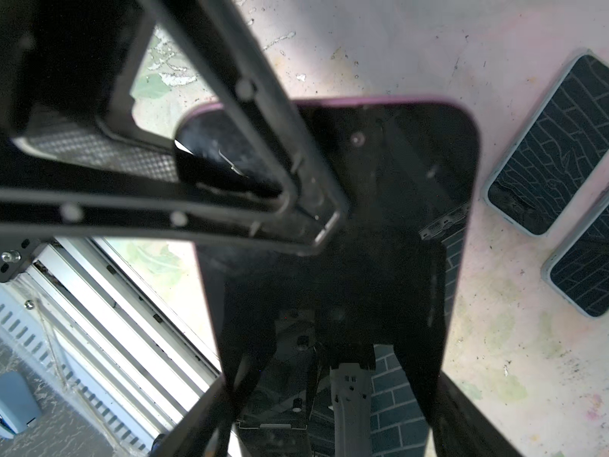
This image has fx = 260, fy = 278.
**How far back from the lens is the spot at (333, 387)? Tell me briefly.**
8.5 centimetres.

**Find the depth of the spot at (312, 51). Answer in a sentence.**
It's 25.1 centimetres away.

**Okay, how far behind the spot at (480, 245) does the spot at (51, 400) sit? Tell me briefly.**
Looks like 5.7 centimetres.

**Would you say the spot at (40, 441) is behind the spot at (517, 41), depth-wise, from the camera's view?**
yes

**what depth is the spot at (51, 251) at
Tell me briefly.**
Maybe 29.7 centimetres.

**What is the Euclidean distance between the spot at (51, 251) and the spot at (517, 41)? Tell me briefly.**
Somewhere around 50.5 centimetres.

